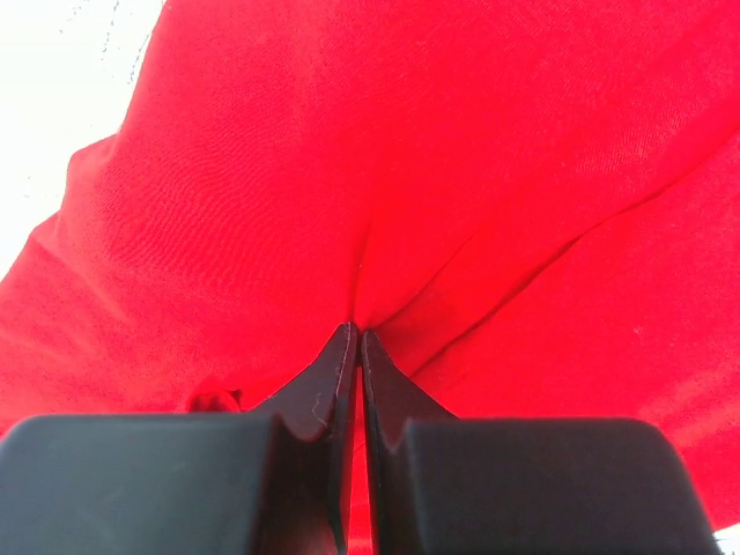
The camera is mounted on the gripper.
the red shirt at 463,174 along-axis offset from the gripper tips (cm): 1.9
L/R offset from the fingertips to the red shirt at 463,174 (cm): right by 2.9
